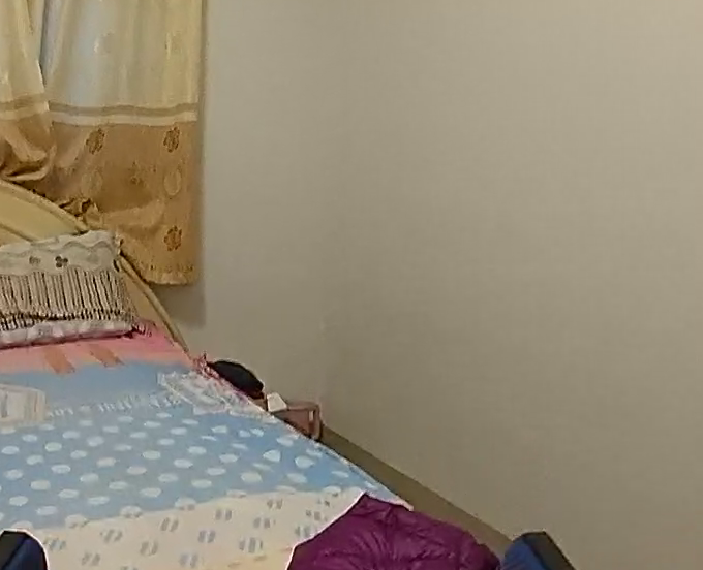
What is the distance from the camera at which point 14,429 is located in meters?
0.968

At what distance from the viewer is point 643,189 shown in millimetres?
1318

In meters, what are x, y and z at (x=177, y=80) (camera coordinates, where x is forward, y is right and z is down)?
(2.077, -0.584, -0.727)

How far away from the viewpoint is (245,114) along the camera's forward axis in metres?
2.265

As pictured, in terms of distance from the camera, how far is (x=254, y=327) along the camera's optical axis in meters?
2.360

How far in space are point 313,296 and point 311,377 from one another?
32.2 cm

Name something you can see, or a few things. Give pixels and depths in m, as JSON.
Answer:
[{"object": "patterned pillow", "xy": [34, 289], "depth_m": 1.678}, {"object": "beige curtain", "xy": [6, 12], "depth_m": 1.682}, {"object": "rounded cream headboard", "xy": [18, 203], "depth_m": 1.801}]

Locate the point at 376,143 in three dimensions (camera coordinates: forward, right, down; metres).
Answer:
(2.192, 0.095, -0.498)

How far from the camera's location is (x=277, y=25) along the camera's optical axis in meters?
2.303

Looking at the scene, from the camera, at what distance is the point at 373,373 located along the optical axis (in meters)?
2.249

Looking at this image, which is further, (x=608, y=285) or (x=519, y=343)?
(x=519, y=343)

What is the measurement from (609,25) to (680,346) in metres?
0.762

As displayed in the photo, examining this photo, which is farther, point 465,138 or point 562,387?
point 465,138

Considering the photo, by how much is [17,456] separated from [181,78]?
5.156 ft

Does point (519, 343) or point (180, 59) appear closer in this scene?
point (519, 343)

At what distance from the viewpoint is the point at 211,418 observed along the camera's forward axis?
1.103 meters

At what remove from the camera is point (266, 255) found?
2353 mm

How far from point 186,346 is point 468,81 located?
132.2 cm
